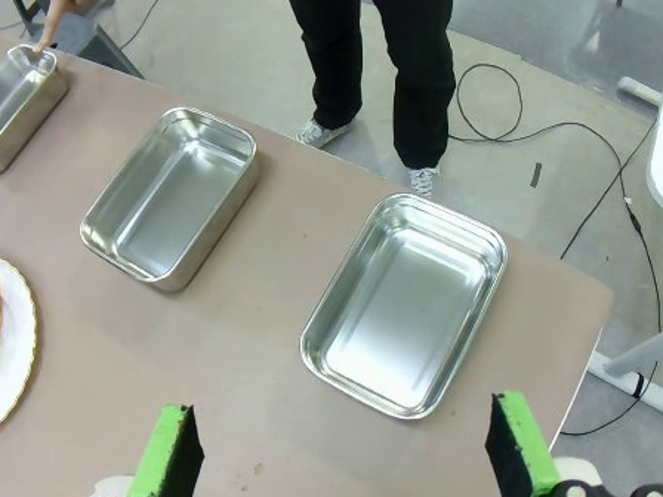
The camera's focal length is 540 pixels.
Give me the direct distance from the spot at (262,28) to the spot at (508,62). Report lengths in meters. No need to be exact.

0.93

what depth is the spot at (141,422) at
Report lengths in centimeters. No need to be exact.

48

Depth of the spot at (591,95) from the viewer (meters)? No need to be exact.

1.65

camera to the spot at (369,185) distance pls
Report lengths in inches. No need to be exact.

22

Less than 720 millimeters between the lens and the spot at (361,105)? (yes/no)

no

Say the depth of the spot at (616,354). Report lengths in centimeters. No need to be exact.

130

